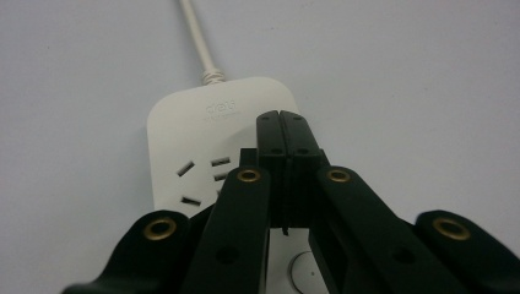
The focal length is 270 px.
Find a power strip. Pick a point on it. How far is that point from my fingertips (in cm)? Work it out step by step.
Where the fingertips would meet: pixel (271, 135), depth: about 10.8 cm
Power strip: pixel (202, 118), depth: about 11.9 cm
Forward = object depth - fingertip depth = 11.9 - 10.8 = 1.1 cm
Right of the fingertips: about -3.0 cm
Down from the fingertips: about -0.8 cm
Total distance = sqrt(forward^2 + right^2 + down^2) = sqrt(1.1^2 + (-3.0)^2 + (-0.8)^2) = 3.3 cm
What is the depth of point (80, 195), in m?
0.134
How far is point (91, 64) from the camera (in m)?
0.169
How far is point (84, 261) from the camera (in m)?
0.121
